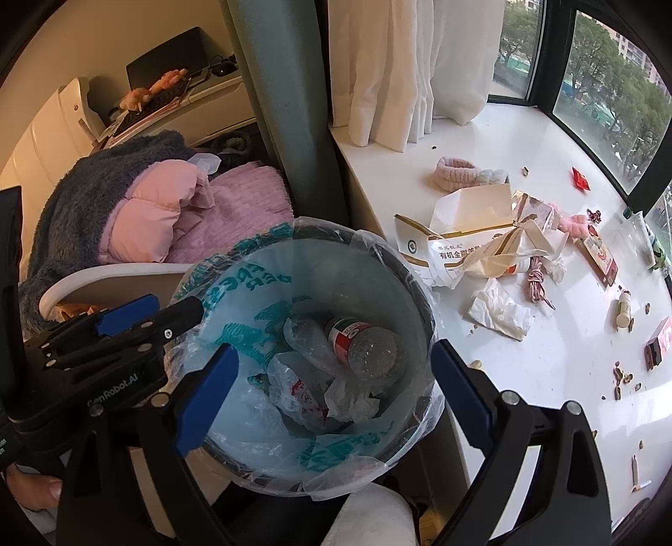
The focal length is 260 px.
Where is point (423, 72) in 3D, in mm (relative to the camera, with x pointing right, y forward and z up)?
(157, 316, 354)

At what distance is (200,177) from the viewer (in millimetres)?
318

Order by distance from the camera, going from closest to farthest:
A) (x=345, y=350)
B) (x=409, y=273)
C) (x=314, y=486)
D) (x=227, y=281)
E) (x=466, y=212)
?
(x=314, y=486), (x=409, y=273), (x=227, y=281), (x=345, y=350), (x=466, y=212)

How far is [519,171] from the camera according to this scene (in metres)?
0.396

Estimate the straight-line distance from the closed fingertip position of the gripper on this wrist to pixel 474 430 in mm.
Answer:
80

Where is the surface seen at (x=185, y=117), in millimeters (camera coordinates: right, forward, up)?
(-378, 483, 411)

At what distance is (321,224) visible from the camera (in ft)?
0.803

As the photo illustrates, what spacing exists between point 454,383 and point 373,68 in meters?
0.474

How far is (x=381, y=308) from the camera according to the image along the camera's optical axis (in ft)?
0.948

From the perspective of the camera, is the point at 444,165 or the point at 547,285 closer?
the point at 547,285

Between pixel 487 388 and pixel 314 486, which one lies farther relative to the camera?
pixel 314 486

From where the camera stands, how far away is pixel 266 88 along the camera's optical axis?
340 mm

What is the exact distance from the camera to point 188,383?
0.259 ft

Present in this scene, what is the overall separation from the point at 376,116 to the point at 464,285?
0.349 m

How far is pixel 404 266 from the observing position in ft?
0.712

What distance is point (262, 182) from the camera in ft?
1.599

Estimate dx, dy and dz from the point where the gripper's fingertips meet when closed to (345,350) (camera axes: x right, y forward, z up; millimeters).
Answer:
(14, 159, -47)

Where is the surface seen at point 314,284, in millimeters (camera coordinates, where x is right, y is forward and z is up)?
(-24, 327, -8)

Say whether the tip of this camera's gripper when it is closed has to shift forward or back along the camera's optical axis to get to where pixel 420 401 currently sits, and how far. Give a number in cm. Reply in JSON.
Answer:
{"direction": "forward", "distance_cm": 3.6}

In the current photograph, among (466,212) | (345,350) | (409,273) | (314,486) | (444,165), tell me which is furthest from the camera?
(444,165)

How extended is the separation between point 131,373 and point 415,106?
52.0 cm

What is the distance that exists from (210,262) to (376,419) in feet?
0.815

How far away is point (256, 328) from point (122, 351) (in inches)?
10.12

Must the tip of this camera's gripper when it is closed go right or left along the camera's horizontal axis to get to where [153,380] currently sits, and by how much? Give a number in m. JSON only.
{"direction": "left", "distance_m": 0.077}

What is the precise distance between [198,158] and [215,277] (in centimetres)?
35.4

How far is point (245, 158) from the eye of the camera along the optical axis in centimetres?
54.5

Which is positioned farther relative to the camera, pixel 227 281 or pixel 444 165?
pixel 444 165
